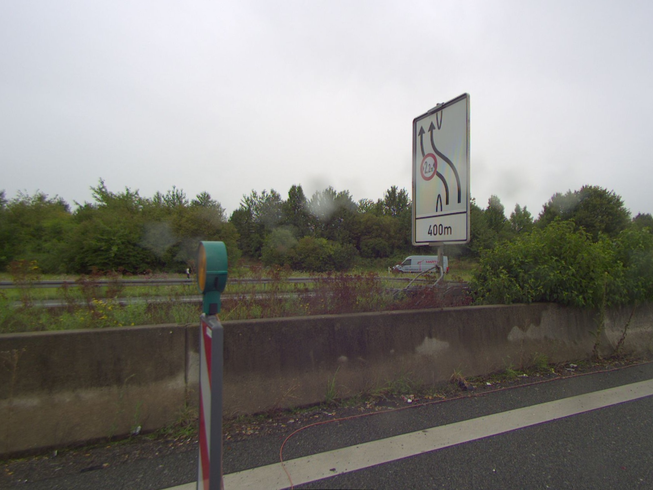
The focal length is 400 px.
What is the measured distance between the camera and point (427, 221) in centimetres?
617

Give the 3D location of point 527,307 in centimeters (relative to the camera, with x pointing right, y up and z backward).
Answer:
(272, -81, -539)

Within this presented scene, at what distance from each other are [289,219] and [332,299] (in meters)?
59.3

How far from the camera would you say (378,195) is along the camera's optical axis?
66.6 m

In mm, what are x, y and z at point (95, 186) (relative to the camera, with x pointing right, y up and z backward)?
(-19120, 4670, -33634)

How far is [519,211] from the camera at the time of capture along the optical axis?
66.6 metres

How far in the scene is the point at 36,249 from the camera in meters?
33.4

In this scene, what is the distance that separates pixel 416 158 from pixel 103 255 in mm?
30005

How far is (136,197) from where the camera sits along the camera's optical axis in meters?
38.9

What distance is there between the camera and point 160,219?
3306cm

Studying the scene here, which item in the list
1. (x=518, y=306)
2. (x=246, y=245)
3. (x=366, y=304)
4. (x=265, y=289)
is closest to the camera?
(x=265, y=289)

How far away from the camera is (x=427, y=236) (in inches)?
245

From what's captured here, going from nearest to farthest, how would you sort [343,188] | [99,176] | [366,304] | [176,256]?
[366,304] < [176,256] < [99,176] < [343,188]

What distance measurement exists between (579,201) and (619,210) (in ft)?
19.4

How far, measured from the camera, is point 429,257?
158 ft

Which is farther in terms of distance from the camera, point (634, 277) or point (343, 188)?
point (343, 188)

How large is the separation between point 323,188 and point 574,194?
38.0 metres

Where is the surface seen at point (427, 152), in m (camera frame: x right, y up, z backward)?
(1.57, 1.38, -6.26)

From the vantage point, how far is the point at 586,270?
5.64m

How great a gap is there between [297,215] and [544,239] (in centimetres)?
5953

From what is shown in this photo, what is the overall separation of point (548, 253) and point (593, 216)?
63547 mm

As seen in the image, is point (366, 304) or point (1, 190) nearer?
point (366, 304)

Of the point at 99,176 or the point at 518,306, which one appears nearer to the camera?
the point at 518,306
